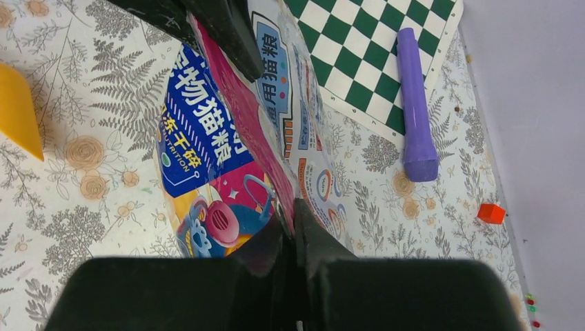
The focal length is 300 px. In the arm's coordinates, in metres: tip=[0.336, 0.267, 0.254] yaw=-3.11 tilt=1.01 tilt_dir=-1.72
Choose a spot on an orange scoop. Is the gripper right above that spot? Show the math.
Orange scoop: at (18, 127)
Where the gripper would land: (242, 203)
Error right in the image: about -0.223 m
Error up in the image: about 0.074 m
Image right, in the arm's axes = (cos(yaw), sin(yaw)) = (cos(-3.11), sin(-3.11)) = (-1.000, -0.032)
Image up, in the arm's axes = (-sin(yaw), cos(yaw)) = (0.032, -1.000)
Move = error right * image right + error up * image up = -0.223 * (-1.000, -0.032) + 0.074 * (0.032, -1.000) = (0.225, -0.067) m
Target = tip + move = (0.336, 0.267) + (0.225, -0.067) = (0.561, 0.200) m
Distance to move = sqrt(0.225^2 + (-0.067)^2) = 0.235 m
Lined up (within 0.02 m)? 0.235 >= 0.02, so no
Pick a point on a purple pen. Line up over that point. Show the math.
Purple pen: at (421, 156)
Where the gripper would land: (242, 203)
Error right in the image: about 0.244 m
Error up in the image: about 0.063 m
Image right, in the arm's axes = (cos(yaw), sin(yaw)) = (cos(-3.11), sin(-3.11)) = (-1.000, -0.032)
Image up, in the arm's axes = (-sin(yaw), cos(yaw)) = (0.032, -1.000)
Move = error right * image right + error up * image up = 0.244 * (-1.000, -0.032) + 0.063 * (0.032, -1.000) = (-0.242, -0.071) m
Target = tip + move = (0.336, 0.267) + (-0.242, -0.071) = (0.094, 0.196) m
Distance to move = sqrt((-0.242)^2 + (-0.071)^2) = 0.252 m
Lined up before the move (within 0.02 m)? 0.252 >= 0.02, so no
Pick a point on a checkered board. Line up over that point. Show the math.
Checkered board: at (350, 27)
Where the gripper would land: (242, 203)
Error right in the image: about 0.155 m
Error up in the image: about 0.263 m
Image right, in the arm's axes = (cos(yaw), sin(yaw)) = (cos(-3.11), sin(-3.11)) = (-1.000, -0.032)
Image up, in the arm's axes = (-sin(yaw), cos(yaw)) = (0.032, -1.000)
Move = error right * image right + error up * image up = 0.155 * (-1.000, -0.032) + 0.263 * (0.032, -1.000) = (-0.147, -0.268) m
Target = tip + move = (0.336, 0.267) + (-0.147, -0.268) = (0.189, -0.001) m
Distance to move = sqrt((-0.147)^2 + (-0.268)^2) = 0.306 m
Lined up before the move (within 0.02 m)? 0.306 >= 0.02, so no
